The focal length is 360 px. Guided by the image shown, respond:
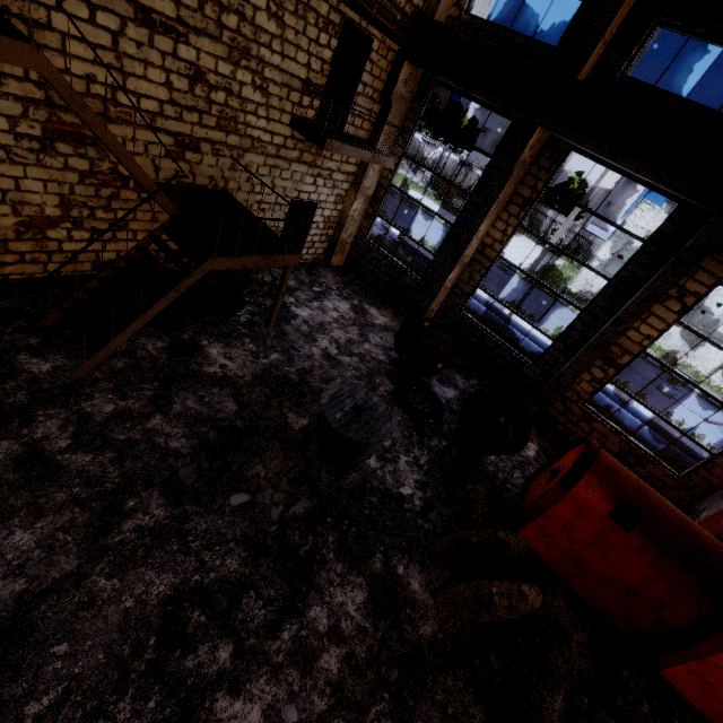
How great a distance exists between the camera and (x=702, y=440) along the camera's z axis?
654 inches

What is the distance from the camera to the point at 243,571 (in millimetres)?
5004

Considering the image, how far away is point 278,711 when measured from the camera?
13.5ft

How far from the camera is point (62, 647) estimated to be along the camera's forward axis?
3.81m

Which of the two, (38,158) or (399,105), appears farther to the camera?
(399,105)

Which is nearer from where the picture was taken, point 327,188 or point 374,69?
point 374,69

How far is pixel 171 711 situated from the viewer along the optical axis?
3.79m

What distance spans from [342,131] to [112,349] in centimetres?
865

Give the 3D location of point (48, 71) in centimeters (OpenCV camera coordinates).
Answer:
(-411, -379, 473)

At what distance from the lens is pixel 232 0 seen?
22.2 feet

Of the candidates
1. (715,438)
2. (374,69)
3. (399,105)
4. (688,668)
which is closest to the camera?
(688,668)

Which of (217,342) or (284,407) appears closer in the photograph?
(284,407)

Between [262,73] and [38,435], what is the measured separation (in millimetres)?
8287

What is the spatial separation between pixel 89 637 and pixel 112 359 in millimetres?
4457

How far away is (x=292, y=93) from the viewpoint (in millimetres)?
8719

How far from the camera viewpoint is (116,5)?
5766 mm

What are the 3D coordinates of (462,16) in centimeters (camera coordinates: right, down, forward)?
(272, -929, 973)

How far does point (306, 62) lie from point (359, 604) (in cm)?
1113

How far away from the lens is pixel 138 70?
6469 mm

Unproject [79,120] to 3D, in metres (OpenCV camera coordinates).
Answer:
(-4.96, -4.24, 6.36)

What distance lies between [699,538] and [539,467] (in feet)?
11.8

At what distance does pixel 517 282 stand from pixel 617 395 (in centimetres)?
1424

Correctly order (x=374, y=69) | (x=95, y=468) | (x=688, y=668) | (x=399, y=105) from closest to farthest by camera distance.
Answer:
(x=95, y=468) → (x=688, y=668) → (x=374, y=69) → (x=399, y=105)
